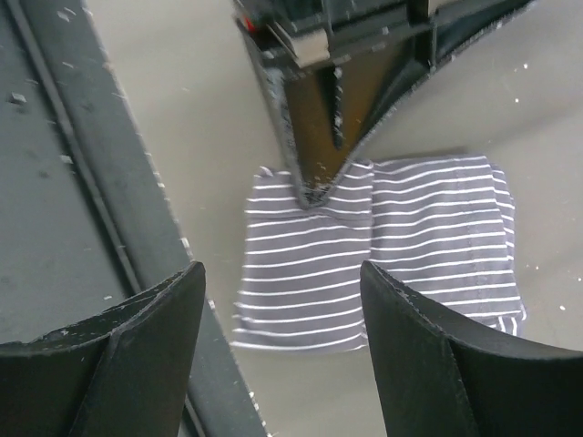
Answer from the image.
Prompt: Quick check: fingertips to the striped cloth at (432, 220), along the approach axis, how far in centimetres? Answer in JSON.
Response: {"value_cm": 5.4}

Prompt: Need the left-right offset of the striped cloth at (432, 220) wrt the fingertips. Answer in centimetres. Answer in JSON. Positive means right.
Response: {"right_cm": 8.7}

